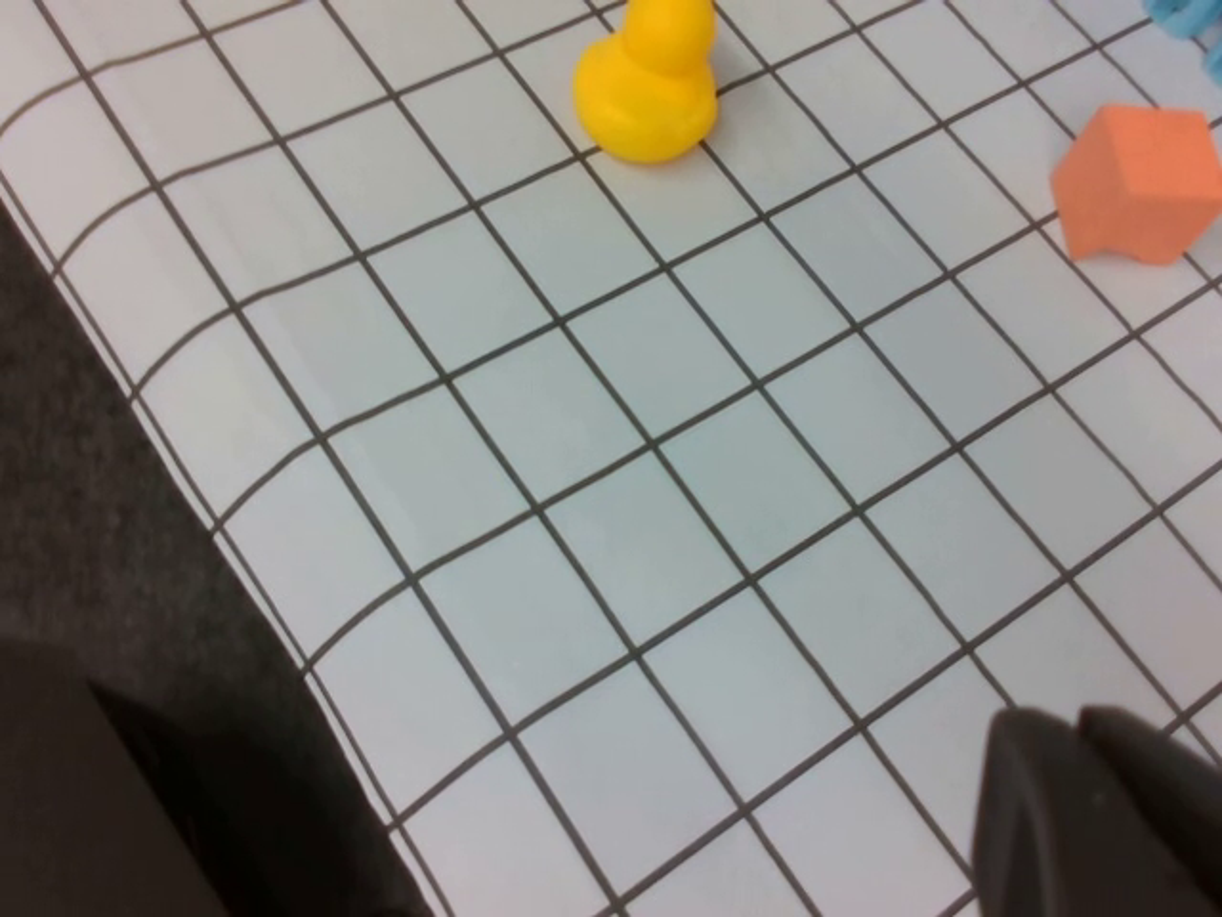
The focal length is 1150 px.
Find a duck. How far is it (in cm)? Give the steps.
Location: (650, 79)
Opposite edges: (573, 82), (715, 82)
Apparent span = 715 - 573 = 142 px
Actual span ~ 4.5 cm
Depth = focal length * actual span / apparent span = 1150 * 4.5 / 142 = 36.4 cm
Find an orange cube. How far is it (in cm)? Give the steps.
Location: (1140, 182)
Opposite edges: (1136, 106), (1136, 258)
Apparent span = 258 - 106 = 152 px
Actual span ~ 4.8 cm
Depth = focal length * actual span / apparent span = 1150 * 4.8 / 152 = 36.3 cm
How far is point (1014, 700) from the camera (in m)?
0.315
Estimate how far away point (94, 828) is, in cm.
98.6
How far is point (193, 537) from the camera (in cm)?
120.4
